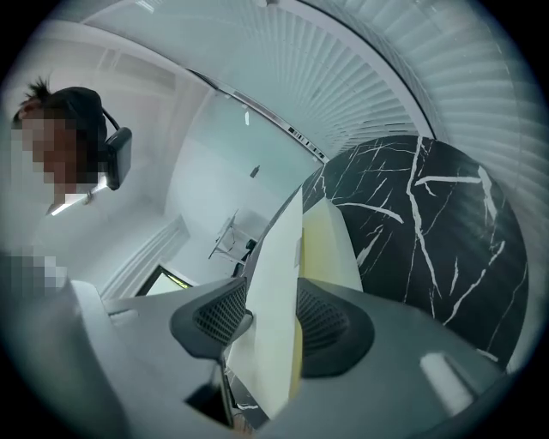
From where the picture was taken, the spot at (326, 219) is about 0.2 m away.
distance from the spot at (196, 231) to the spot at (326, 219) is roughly 3.5 m
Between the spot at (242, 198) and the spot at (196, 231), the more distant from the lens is the spot at (196, 231).
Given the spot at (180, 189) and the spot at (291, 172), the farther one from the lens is the spot at (180, 189).
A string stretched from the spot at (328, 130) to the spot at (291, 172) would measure 1.4 m.
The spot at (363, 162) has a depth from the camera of 0.3 m.
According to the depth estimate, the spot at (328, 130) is 0.6 m from the camera.
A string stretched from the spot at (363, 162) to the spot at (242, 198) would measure 2.3 m.
